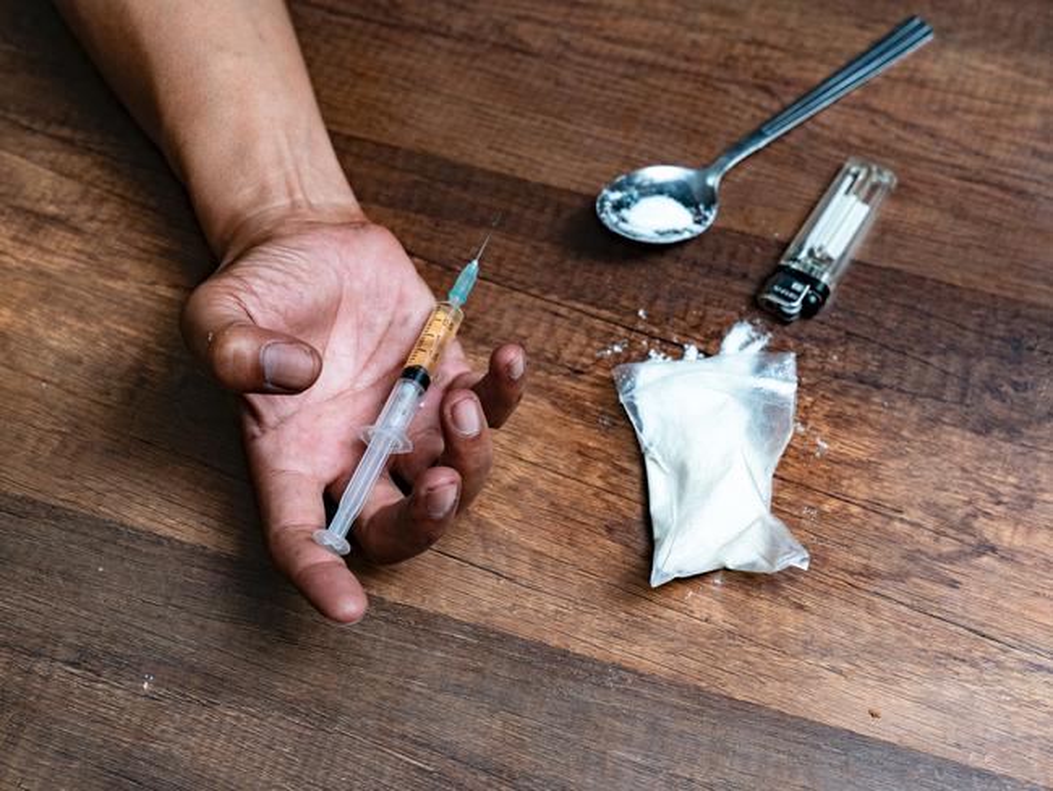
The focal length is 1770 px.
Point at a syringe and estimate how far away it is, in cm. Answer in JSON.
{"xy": [402, 406], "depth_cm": 61.5}
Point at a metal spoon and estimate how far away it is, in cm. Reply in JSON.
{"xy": [697, 188], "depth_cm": 73.0}
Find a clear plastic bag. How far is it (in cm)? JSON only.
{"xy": [715, 456], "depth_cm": 64.4}
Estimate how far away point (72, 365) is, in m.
0.670
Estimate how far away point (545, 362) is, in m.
0.680
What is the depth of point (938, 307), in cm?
70.0
